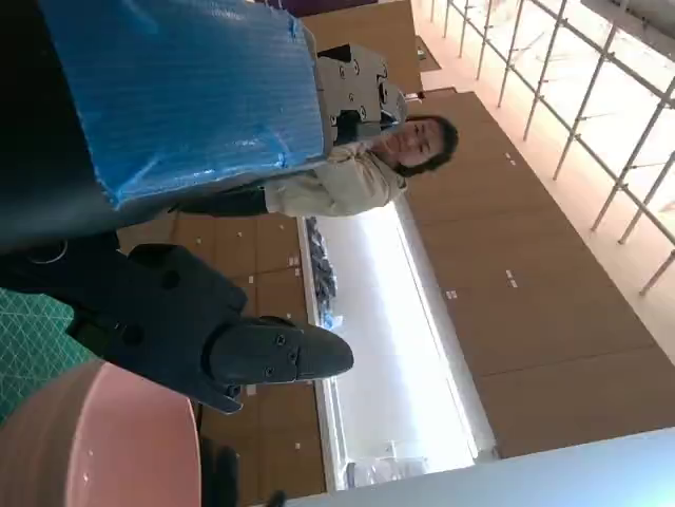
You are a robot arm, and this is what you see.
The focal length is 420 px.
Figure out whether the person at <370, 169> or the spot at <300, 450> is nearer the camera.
the person at <370, 169>
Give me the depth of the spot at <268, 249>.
2.48 metres
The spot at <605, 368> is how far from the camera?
1.83 metres
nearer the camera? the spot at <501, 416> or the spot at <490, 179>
the spot at <501, 416>
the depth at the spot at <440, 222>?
2.50 metres
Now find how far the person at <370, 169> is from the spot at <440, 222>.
1.42 metres
